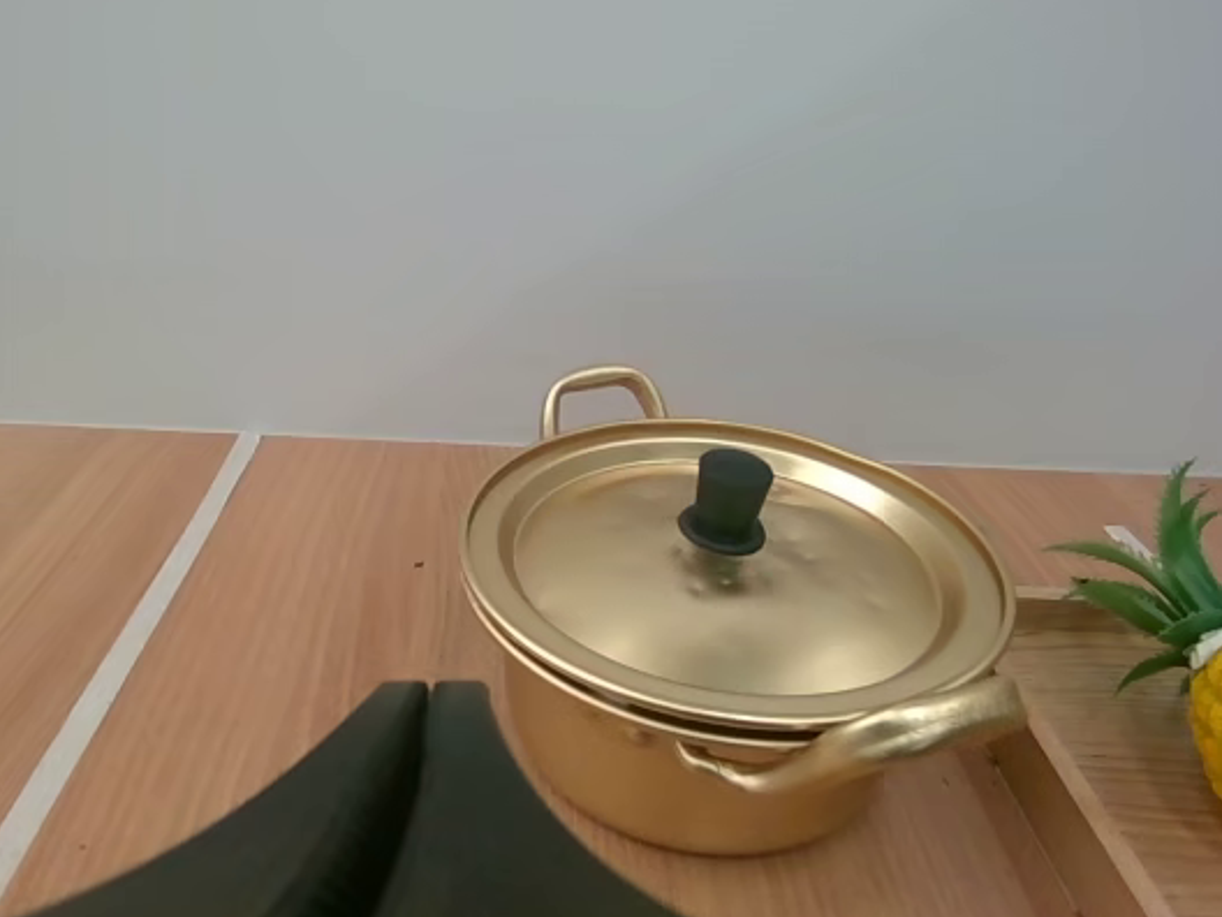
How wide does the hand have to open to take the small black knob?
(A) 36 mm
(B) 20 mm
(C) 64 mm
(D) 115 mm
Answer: B
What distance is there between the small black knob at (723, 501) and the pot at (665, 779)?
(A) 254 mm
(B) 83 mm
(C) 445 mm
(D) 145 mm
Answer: B
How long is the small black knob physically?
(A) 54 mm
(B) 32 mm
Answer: B
